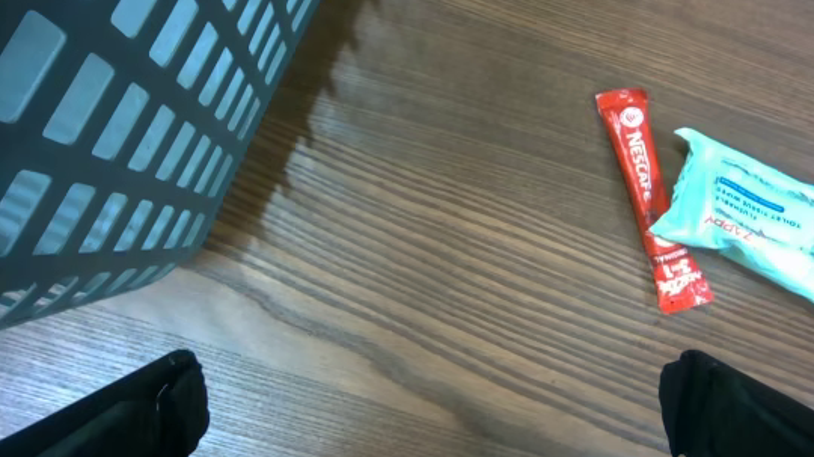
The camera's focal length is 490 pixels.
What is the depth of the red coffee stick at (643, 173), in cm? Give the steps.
Real size ≈ 15.4 cm
Endpoints: (616, 91), (689, 309)
Apparent size = √((689 − 616)² + (309 − 91)²) = 230 px
Depth = focal length × real size / apparent size = 490 × 15.4 / 230 = 32.8 cm
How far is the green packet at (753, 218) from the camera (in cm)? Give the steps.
Real size ≈ 6.6 cm
Endpoints: (737, 261), (774, 169)
Apparent size = √((774 − 737)² + (261 − 169)²) = 99 px
Depth = focal length × real size / apparent size = 490 × 6.6 / 99 = 32.7 cm
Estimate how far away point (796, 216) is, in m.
0.309
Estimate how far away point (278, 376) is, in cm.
30.6
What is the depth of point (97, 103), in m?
0.151
